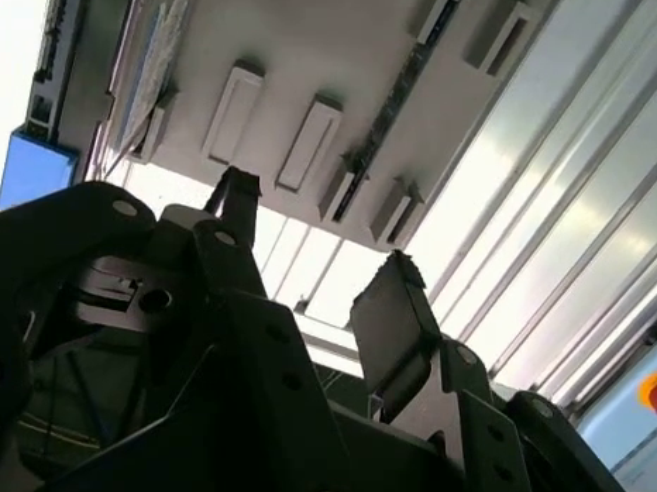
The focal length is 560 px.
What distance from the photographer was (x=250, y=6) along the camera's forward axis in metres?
0.29

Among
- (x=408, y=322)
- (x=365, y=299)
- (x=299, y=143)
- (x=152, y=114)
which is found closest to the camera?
(x=408, y=322)

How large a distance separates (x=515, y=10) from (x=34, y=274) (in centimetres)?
27.3

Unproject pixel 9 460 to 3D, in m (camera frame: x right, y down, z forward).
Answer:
(-0.037, 0.025, 0.060)

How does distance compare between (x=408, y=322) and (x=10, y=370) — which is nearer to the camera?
(x=10, y=370)

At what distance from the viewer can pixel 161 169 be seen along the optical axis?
1.114 feet

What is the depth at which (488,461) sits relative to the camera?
86 mm

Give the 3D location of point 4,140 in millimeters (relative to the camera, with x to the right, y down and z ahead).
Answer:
(-195, -64, 324)

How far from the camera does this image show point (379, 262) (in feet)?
1.26

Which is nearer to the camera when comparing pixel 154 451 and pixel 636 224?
pixel 154 451

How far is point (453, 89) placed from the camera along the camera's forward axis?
1.062ft

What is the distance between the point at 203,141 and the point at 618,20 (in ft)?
0.77

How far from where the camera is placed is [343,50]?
307 mm

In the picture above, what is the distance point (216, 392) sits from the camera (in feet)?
0.27

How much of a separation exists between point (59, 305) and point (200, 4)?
0.24 metres

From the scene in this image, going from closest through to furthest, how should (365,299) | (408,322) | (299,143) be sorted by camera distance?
(408,322), (365,299), (299,143)

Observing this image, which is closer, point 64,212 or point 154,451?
point 154,451

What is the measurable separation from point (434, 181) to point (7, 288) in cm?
30.2

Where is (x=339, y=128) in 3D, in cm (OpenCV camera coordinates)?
(0.6, -6.7, 32.7)

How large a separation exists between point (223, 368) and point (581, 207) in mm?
342

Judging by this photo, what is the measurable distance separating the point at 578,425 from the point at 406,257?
1.144 ft

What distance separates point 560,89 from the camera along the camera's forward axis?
1.101ft

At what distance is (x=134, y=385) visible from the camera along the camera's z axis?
136.9cm
